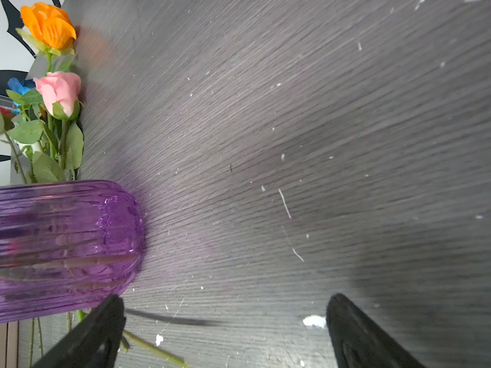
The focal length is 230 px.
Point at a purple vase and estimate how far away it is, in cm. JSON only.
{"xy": [19, 250], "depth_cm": 15.4}
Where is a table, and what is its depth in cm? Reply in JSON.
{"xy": [305, 126], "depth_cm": 12.7}
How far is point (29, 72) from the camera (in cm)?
56.3
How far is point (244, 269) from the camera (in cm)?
14.3
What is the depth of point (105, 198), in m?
0.191
